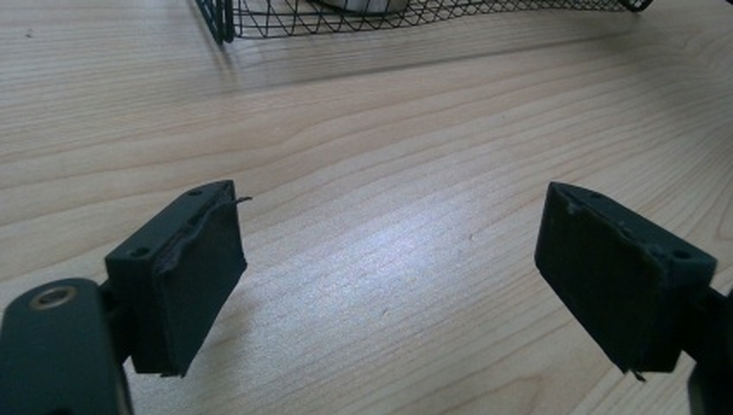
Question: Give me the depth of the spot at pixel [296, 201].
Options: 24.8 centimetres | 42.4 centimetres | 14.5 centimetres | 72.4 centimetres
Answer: 14.5 centimetres

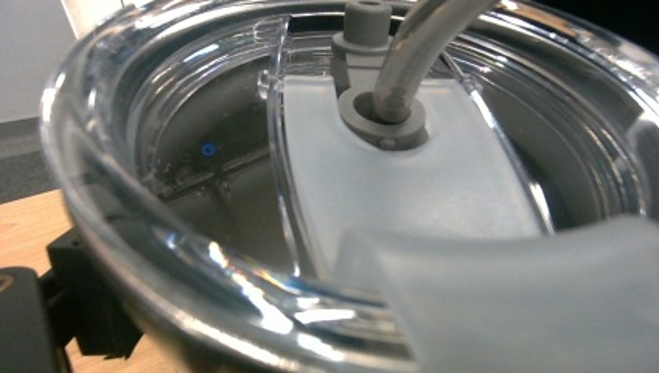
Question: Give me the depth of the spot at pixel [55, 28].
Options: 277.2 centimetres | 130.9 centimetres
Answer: 130.9 centimetres

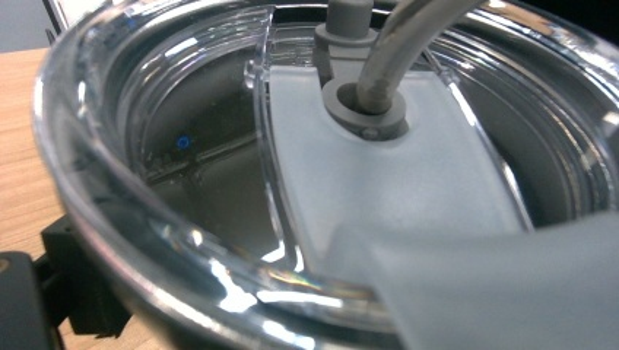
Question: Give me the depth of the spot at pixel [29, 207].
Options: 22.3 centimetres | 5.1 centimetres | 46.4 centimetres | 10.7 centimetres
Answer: 22.3 centimetres

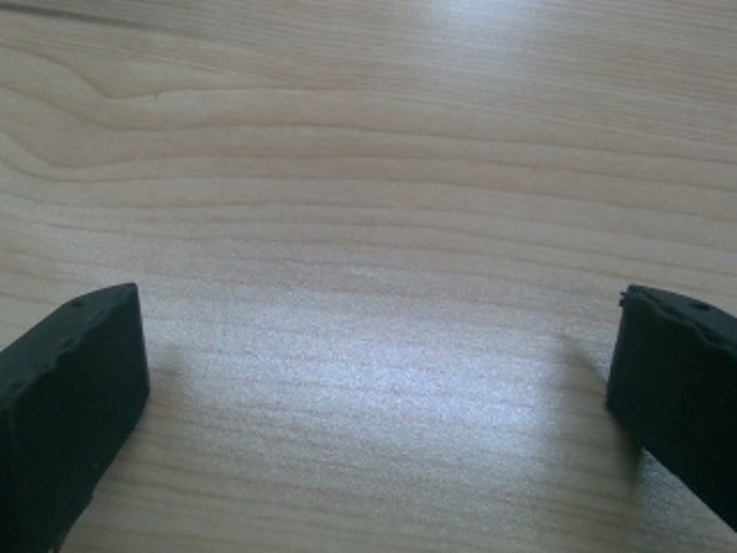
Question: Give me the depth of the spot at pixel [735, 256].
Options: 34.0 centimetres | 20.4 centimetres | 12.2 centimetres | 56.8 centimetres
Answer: 12.2 centimetres

